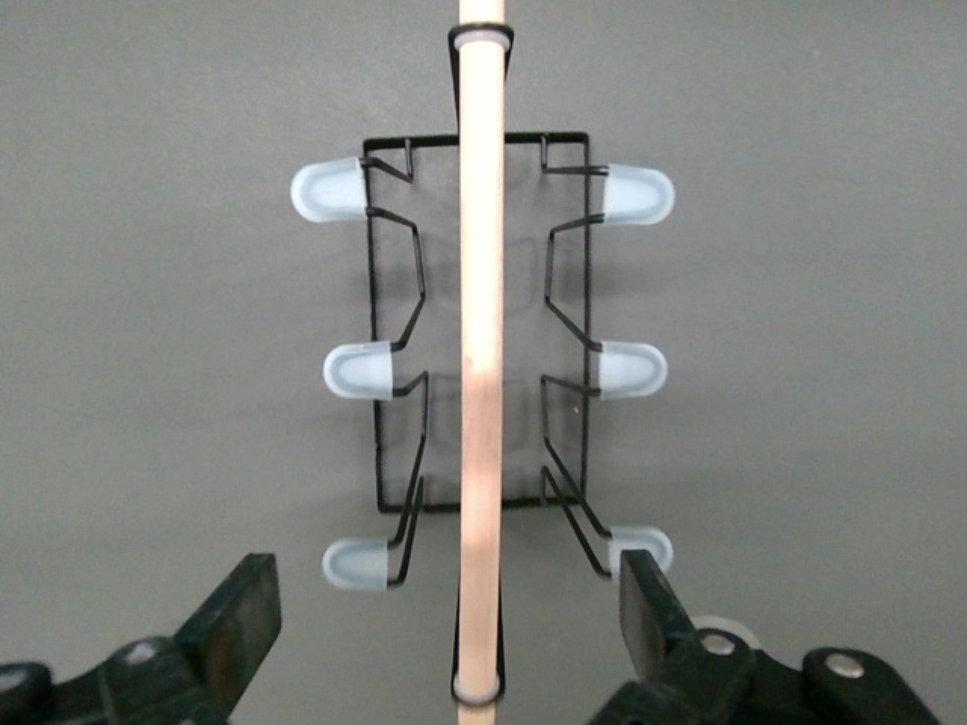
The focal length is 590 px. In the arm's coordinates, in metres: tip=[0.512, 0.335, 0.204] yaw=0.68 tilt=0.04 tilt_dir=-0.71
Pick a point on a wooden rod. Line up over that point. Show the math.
Wooden rod: pixel (481, 56)
Going straight down, the gripper lands at: (456, 548)
Offset right in the image ≈ 0.010 m
Offset up in the image ≈ 0.150 m
Image right, in the arm's axes = (cos(yaw), sin(yaw)) = (cos(0.68), sin(0.68)) = (0.778, 0.629)
Image up, in the arm's axes = (-sin(yaw), cos(yaw)) = (-0.629, 0.778)
Move = offset right * image right + offset up * image up = 0.010 * (0.778, 0.629) + 0.150 * (-0.629, 0.778) = (-0.087, 0.123) m
Target = tip + move = (0.512, 0.335) + (-0.087, 0.123) = (0.425, 0.458) m
Length of the move = sqrt((-0.087)^2 + 0.123^2) = 0.151 m
Lined up to begin with (within 0.02 m)? 0.151 >= 0.02, so no
